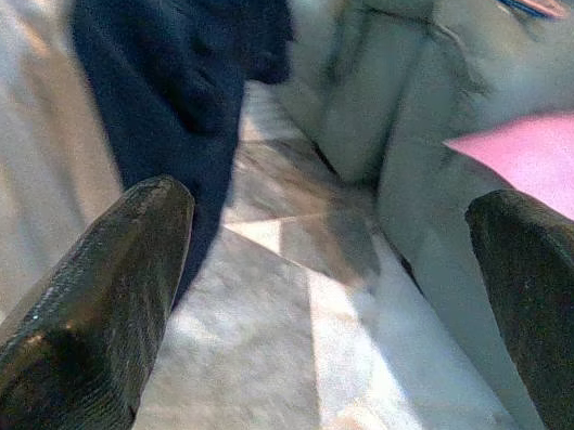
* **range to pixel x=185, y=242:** 0.100 m
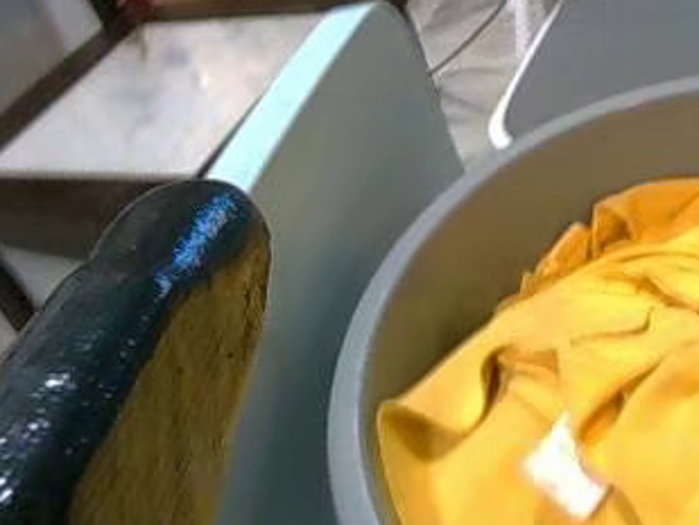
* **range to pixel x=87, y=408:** 0.067 m
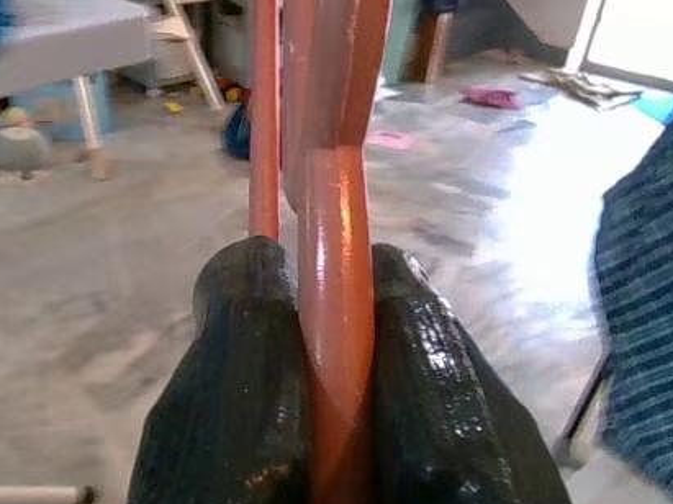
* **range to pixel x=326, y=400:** 0.067 m
